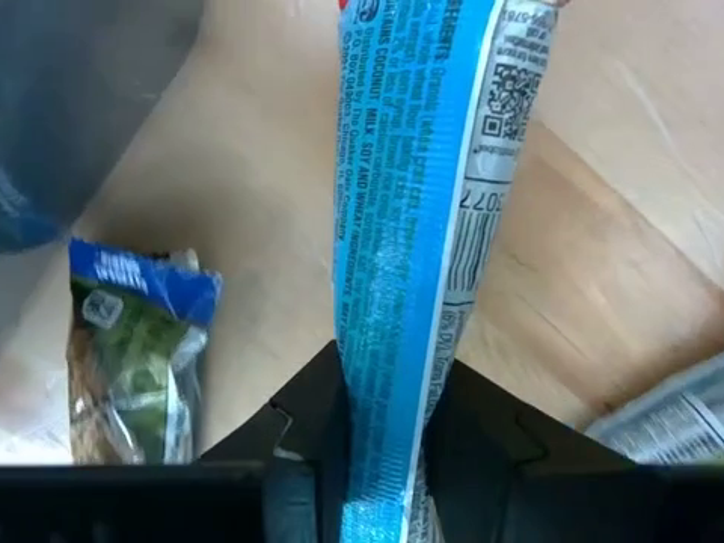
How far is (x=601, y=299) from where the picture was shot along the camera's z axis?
12.3cm

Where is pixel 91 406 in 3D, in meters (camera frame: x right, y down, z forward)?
(-0.062, 0.031, 0.108)

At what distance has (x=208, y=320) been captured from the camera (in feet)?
0.35

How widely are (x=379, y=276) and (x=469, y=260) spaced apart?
0.01 metres

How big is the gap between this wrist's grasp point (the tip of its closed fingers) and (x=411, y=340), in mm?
29

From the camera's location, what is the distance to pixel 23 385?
12.9cm

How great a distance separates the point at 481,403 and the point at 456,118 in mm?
43

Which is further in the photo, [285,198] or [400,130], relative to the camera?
[285,198]

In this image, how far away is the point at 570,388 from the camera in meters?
0.13

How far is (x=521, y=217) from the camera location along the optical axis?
0.12 metres

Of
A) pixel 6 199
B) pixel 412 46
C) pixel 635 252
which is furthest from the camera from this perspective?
pixel 635 252

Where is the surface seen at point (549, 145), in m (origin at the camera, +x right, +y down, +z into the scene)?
(0.042, -0.028, 0.111)

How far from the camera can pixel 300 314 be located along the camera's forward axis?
0.403 ft

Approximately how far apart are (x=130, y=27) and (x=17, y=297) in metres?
0.08

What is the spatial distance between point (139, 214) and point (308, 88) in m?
0.05

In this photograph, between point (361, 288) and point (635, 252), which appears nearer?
point (361, 288)

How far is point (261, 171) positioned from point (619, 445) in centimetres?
10.9

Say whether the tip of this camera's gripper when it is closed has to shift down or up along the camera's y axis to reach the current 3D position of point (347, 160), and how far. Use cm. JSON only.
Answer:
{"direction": "up", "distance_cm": 3.9}

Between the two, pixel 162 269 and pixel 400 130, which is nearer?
pixel 400 130

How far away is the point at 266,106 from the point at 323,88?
0.01 meters

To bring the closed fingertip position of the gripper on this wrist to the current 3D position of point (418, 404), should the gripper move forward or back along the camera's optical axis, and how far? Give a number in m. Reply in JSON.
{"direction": "back", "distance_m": 0.026}

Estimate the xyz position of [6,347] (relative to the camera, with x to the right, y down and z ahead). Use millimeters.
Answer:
(-96, 21, 126)

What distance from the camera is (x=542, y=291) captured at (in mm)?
122

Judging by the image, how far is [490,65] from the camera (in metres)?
0.07

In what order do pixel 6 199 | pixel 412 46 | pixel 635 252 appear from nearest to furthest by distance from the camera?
1. pixel 412 46
2. pixel 6 199
3. pixel 635 252

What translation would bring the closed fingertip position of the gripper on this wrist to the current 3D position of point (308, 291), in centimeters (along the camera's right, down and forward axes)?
(-1.8, -1.5, 1.1)

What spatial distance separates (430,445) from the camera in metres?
0.08
